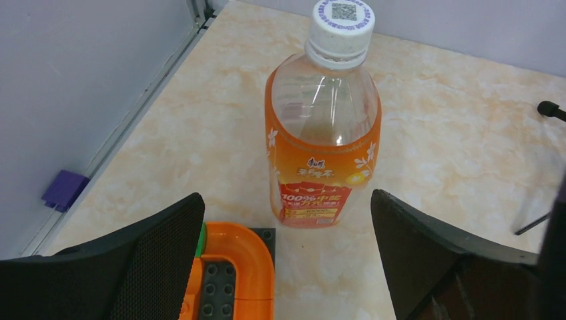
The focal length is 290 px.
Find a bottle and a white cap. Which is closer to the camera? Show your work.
Bottle: at (323, 105), depth: about 15.8 cm
White cap: at (342, 23), depth: about 12.8 cm
Depths: 12.8 < 15.8
Answer: white cap
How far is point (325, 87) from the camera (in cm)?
15.3
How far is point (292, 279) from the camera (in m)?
0.27
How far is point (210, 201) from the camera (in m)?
0.30
